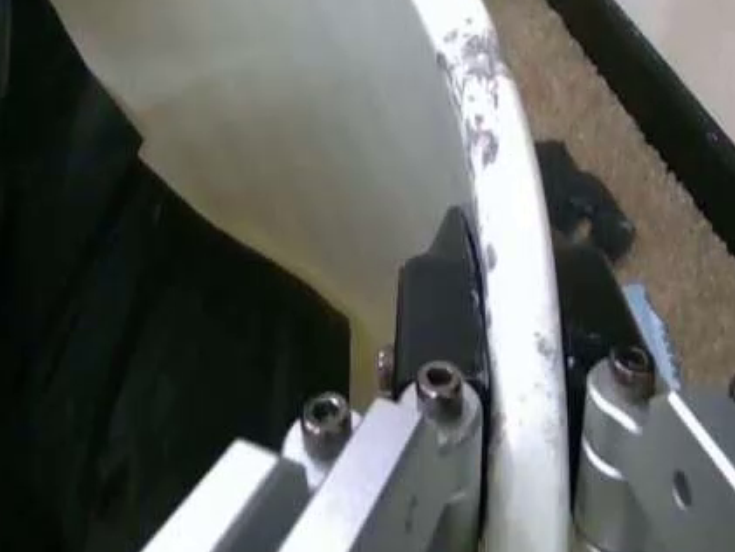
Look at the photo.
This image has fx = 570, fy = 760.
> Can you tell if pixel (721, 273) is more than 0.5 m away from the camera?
no
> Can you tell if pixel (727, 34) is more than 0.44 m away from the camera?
no
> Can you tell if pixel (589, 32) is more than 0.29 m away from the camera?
yes
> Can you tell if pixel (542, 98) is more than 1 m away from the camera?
no
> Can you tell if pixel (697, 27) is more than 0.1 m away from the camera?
yes
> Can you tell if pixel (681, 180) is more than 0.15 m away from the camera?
yes
